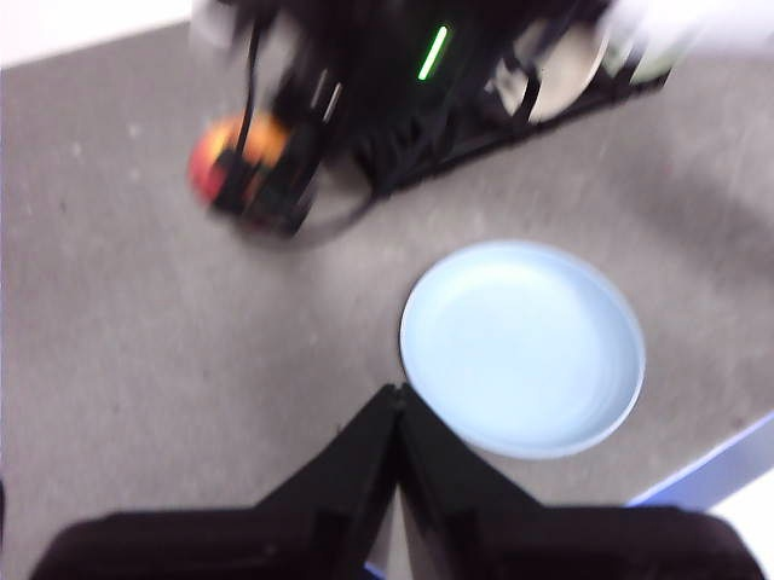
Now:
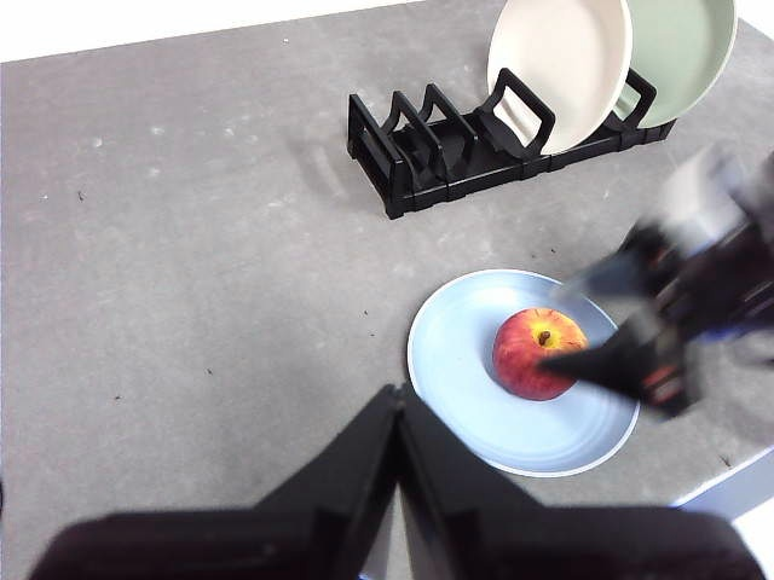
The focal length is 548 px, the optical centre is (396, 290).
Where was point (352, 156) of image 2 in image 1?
hidden
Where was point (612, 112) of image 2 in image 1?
[601, 67]
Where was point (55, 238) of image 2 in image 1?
[42, 252]
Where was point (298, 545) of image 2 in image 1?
on the gripper
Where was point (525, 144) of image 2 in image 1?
[513, 111]
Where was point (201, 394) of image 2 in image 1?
[198, 398]
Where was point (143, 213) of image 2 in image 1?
[127, 218]
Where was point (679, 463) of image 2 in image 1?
[687, 429]
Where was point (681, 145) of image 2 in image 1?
[680, 97]
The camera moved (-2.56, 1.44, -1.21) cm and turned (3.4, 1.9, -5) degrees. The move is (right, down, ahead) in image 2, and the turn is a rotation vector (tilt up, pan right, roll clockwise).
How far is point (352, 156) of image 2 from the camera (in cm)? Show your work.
Same point in image 1: hidden, so can't triangulate
Depth ~ 64.1 cm
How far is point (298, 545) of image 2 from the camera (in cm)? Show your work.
Same point in image 1: it moves with the camera, so can't triangulate
Depth ~ 5.3 cm
